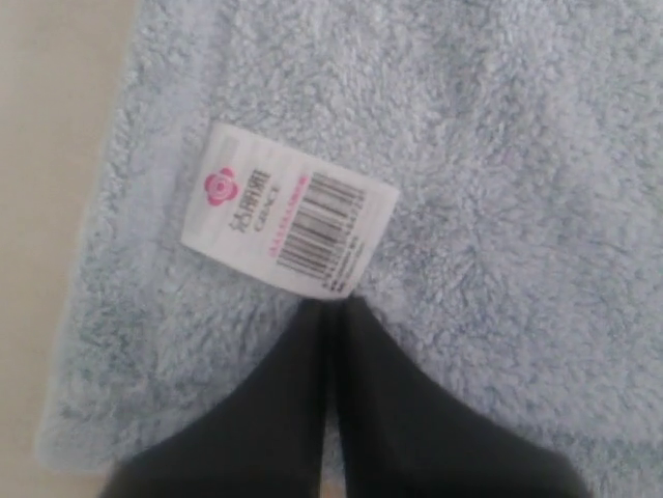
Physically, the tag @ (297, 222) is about five centimetres in length.
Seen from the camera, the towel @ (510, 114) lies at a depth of thirteen centimetres.
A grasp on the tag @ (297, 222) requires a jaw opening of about three centimetres.
